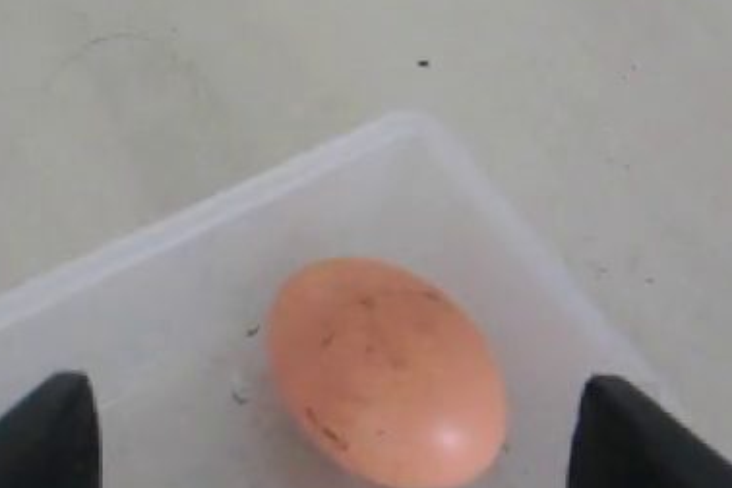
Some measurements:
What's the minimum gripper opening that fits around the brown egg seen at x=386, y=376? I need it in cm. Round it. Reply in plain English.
About 6 cm, judging by the image.

